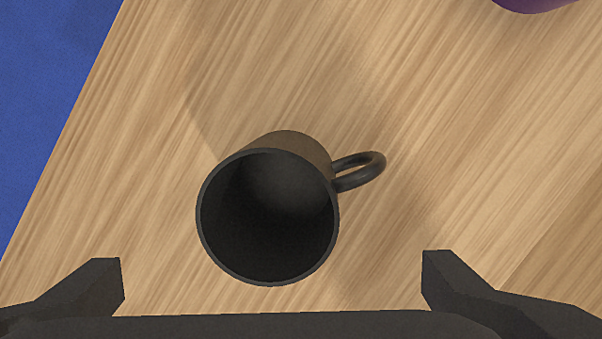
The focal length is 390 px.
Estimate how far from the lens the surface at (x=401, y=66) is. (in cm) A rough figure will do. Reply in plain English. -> Somewhere near 30 cm.
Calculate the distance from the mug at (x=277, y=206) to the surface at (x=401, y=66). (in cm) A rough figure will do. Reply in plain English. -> The distance is about 15 cm.
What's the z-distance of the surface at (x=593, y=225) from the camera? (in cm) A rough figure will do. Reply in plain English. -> The depth is 32 cm.
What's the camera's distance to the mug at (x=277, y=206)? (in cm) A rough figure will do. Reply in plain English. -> Its depth is about 33 cm.
